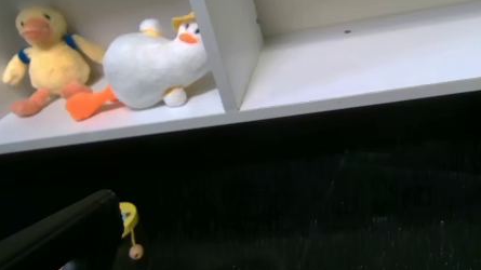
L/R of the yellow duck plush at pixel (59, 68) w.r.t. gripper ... Left
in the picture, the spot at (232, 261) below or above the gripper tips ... Below
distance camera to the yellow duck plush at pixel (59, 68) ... 43.0 cm
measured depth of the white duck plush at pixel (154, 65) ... 33.9 cm
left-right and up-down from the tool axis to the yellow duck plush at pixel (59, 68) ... 28.8 cm left, 10.2 cm down
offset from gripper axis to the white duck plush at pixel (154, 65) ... 13.5 cm left, 6.2 cm down
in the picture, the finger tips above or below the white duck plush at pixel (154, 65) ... Below
